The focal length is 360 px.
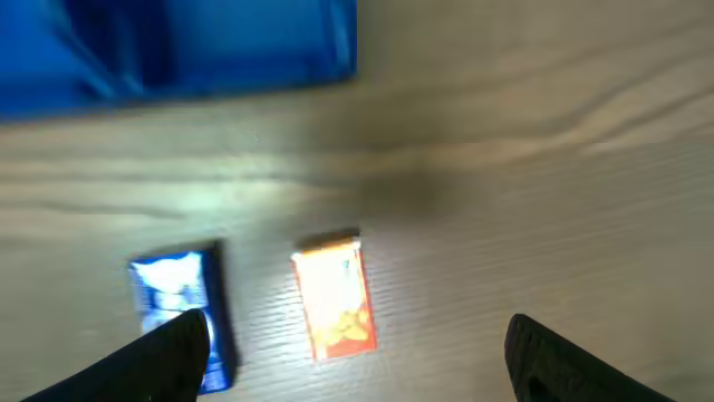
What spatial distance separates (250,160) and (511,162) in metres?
0.161

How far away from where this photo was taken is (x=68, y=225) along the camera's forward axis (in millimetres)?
198

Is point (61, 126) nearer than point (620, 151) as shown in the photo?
Yes

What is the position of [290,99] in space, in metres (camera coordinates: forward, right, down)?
(0.208, -0.034, -0.059)

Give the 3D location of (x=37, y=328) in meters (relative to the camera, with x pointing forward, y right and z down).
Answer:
(0.199, -0.173, 0.070)

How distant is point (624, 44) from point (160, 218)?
308 millimetres

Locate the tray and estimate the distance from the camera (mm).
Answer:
(179, 45), 195 mm

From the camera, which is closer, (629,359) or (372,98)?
(372,98)

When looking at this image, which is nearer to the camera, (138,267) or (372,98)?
(138,267)

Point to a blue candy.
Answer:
[176, 309]

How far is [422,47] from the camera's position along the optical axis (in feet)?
0.709

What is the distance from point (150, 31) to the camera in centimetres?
17.8

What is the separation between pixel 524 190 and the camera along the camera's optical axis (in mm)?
230

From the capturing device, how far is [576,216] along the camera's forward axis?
0.774ft

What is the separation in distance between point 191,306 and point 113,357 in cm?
11.9

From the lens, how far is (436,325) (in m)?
0.229

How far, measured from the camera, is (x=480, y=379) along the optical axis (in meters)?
0.235

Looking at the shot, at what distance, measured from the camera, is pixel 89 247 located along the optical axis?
200 millimetres

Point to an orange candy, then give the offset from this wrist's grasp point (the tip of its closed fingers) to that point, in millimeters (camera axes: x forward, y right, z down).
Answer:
[333, 300], offset (104, -9, 19)

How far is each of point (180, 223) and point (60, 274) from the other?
0.070 meters
